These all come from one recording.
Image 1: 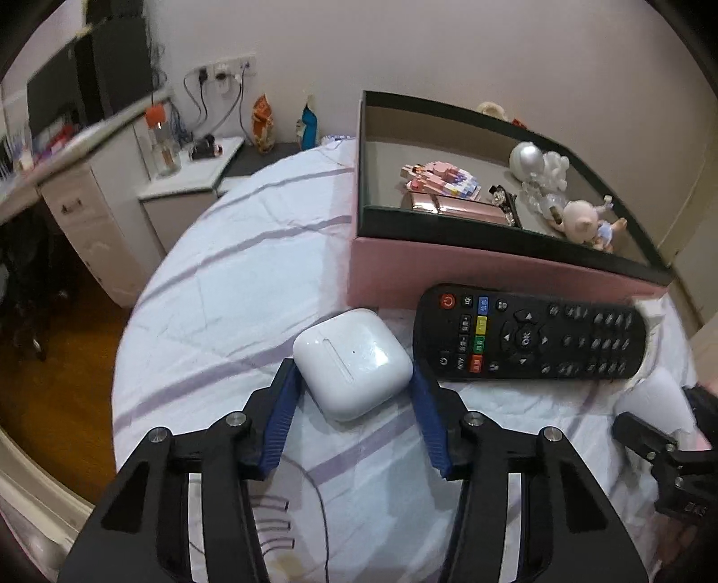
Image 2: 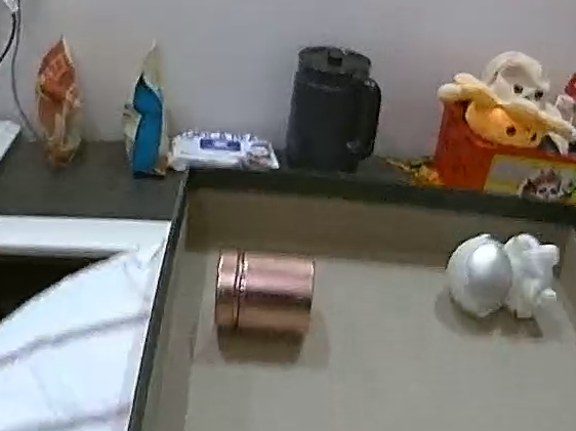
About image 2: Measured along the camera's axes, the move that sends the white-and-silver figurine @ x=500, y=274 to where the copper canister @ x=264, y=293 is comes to 5.8 inches left, 0.4 inches down and 0.7 inches back.
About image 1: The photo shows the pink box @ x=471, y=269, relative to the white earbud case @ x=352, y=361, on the right.
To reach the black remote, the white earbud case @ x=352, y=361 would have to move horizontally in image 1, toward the right.
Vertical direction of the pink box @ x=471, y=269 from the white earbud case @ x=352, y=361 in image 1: up
